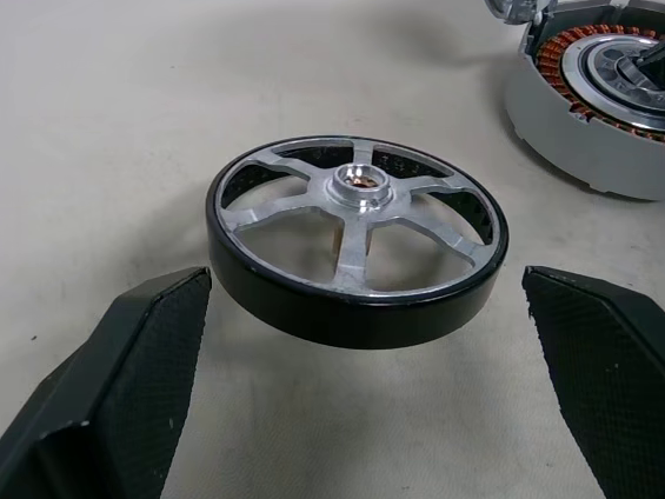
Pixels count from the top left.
(1) Is distance camera to the rotor at (357, 234) smaller than 150 millimetres? (yes/no)
Solution: yes
(2) Is distance camera to point (285, 498) smaller than 45 millimetres? (yes/no)
Solution: no
(3) Is distance camera to point (168, 408) smaller than 140 millimetres? (yes/no)
Solution: yes
